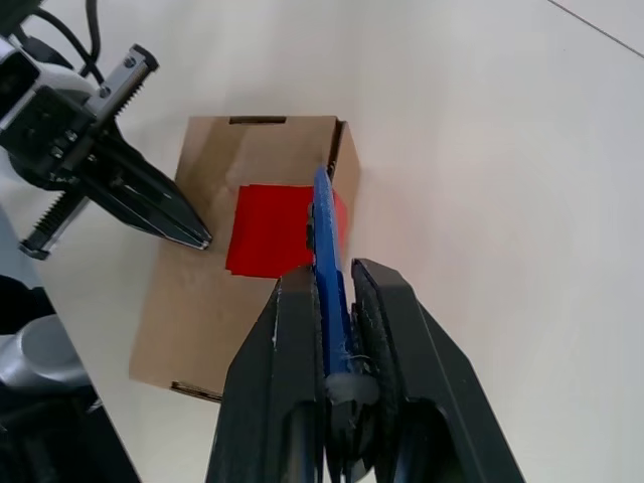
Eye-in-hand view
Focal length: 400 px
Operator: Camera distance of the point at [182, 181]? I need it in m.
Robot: 0.220 metres.
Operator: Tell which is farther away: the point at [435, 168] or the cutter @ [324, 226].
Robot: The point at [435, 168].
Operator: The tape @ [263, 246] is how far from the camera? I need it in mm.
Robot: 193 millimetres.
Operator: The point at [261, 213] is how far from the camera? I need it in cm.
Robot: 19.8 centimetres.
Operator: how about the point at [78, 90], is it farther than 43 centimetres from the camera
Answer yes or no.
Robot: No.
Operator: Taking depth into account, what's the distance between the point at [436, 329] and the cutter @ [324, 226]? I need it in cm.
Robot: 4.2 centimetres.
